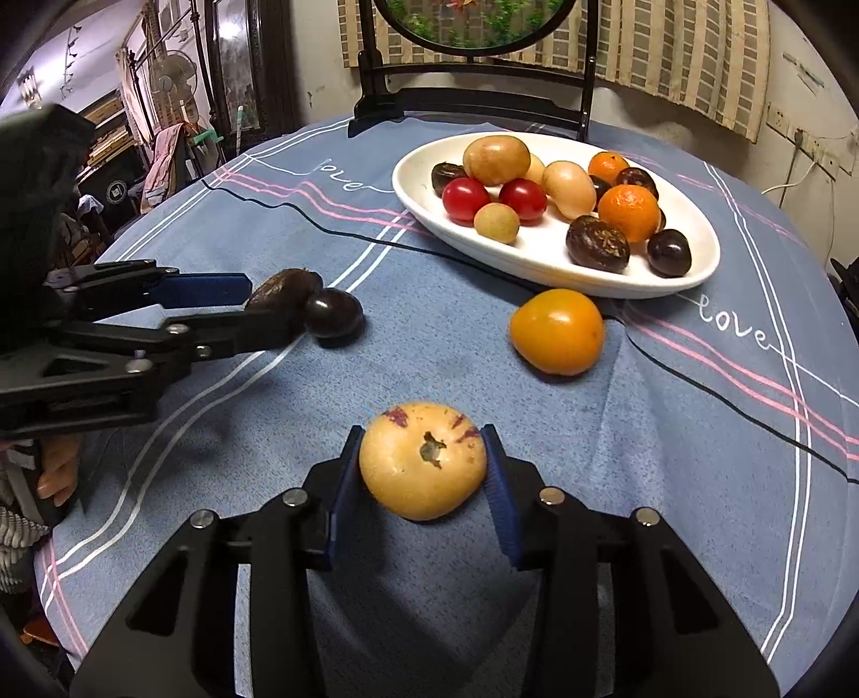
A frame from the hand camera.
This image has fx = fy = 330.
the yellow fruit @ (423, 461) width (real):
4 cm.
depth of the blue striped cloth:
12 cm.
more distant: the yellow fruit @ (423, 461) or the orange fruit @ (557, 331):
The orange fruit.
